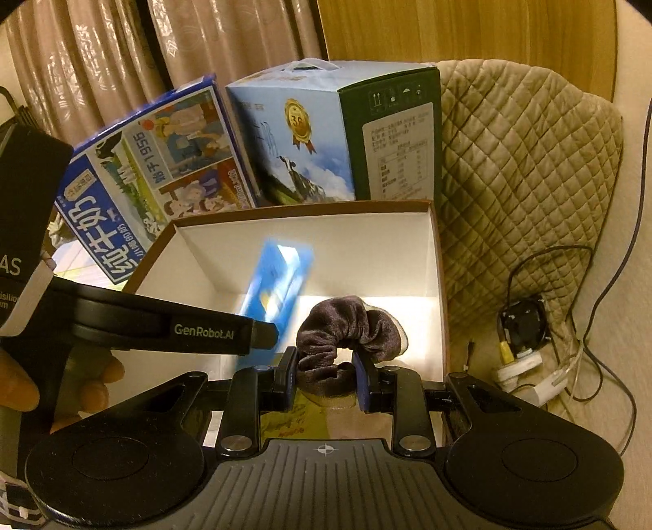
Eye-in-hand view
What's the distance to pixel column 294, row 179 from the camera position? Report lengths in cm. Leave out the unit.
34.9
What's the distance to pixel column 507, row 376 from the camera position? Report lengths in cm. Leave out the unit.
48.4
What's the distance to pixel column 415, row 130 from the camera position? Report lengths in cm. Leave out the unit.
25.6
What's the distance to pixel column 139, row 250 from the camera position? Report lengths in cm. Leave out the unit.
40.2
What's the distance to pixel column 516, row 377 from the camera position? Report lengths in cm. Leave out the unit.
48.1
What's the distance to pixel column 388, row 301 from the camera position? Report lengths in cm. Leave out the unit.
30.9
